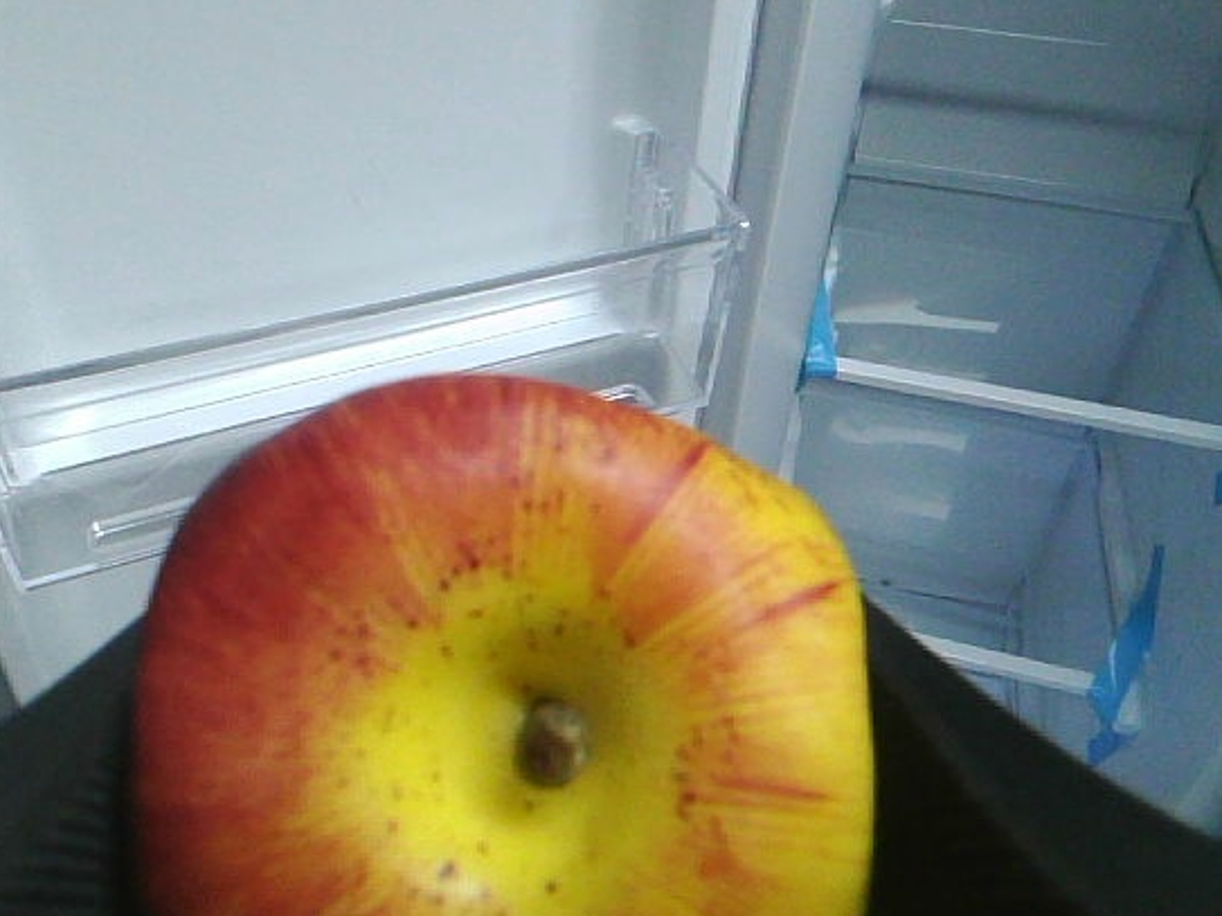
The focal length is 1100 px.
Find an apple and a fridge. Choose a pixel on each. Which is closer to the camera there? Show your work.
Apple: pixel (505, 658), depth ≈ 8.8 cm
Fridge: pixel (1000, 221), depth ≈ 101.5 cm
Compare the depths: 8.8 < 101.5
Answer: apple
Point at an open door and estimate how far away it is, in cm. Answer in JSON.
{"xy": [259, 109], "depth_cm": 39.1}
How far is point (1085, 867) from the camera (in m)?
0.070
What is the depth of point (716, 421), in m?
0.577
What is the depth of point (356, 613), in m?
0.085
